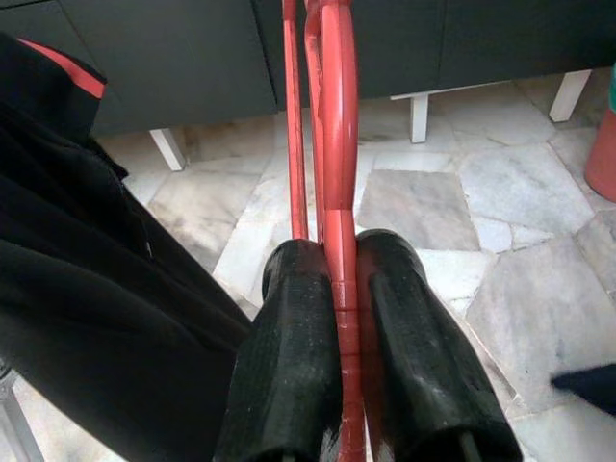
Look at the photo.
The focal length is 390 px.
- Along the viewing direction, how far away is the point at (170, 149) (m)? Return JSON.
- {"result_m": 1.134}
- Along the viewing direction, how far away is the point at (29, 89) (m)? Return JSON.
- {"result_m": 0.240}
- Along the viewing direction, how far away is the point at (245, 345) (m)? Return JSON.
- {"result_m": 0.063}
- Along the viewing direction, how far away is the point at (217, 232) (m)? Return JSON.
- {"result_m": 1.015}
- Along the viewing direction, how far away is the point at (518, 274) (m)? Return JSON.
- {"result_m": 0.817}
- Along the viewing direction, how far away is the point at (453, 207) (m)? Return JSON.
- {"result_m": 0.947}
